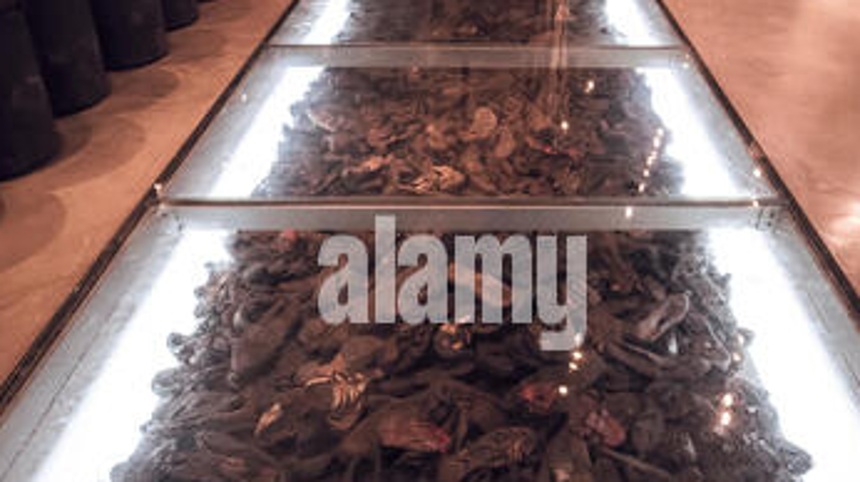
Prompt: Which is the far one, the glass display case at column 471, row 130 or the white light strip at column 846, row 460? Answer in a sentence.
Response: The glass display case is the farther one.

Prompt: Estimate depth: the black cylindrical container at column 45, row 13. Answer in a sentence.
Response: The camera is 2.53m from the black cylindrical container at column 45, row 13.

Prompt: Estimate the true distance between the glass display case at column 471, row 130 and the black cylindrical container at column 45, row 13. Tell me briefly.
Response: Somewhere around 1.34m.

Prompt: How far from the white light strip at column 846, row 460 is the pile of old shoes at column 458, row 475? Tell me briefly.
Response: Roughly 0.76m in a straight line.

